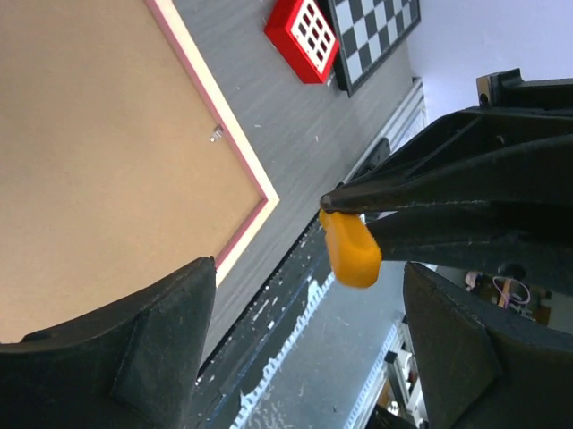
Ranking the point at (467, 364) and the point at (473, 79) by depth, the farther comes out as the point at (473, 79).
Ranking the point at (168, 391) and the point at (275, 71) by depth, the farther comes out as the point at (275, 71).
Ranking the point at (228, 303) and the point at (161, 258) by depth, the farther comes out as the point at (228, 303).
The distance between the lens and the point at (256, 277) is 50.2 centimeters.
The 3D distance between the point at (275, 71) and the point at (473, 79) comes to 50.9 centimeters.
